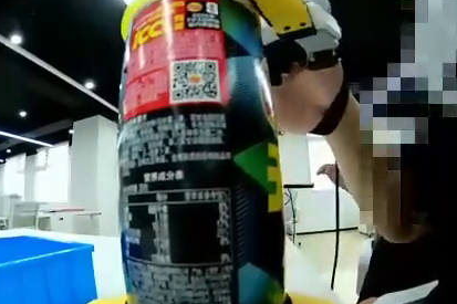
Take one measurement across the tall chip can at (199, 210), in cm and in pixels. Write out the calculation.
Physical span ≈ 5.4 cm
Opposite edges: (121, 213), (281, 208)
Apparent span = √((281 − 121)² + (213 − 208)²) = 160 px
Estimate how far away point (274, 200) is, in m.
0.076
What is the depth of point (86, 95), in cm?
354.8
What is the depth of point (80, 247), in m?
0.231
